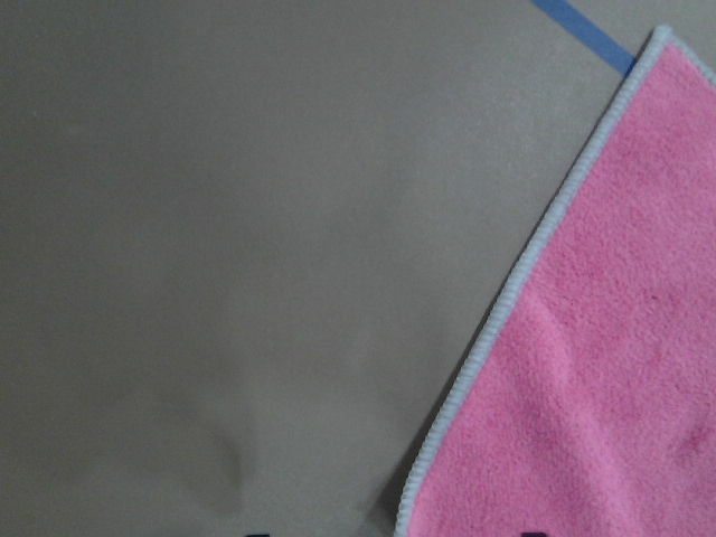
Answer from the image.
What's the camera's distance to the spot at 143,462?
167 mm

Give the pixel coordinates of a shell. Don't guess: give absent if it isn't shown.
absent

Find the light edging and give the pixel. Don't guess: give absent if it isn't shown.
503,302

